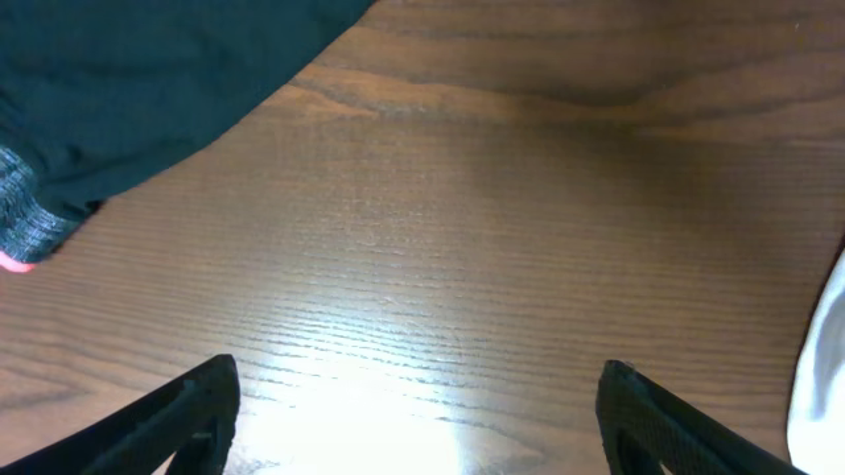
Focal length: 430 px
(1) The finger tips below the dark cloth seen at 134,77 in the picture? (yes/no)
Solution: Yes
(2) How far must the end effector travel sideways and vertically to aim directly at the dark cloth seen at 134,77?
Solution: Left: 172 millimeters, up: 52 millimeters
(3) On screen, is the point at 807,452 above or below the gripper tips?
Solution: Below
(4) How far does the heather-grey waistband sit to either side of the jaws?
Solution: Left: 219 millimeters
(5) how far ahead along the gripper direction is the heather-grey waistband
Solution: 148 millimeters
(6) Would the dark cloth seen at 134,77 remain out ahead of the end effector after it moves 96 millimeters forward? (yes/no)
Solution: Yes
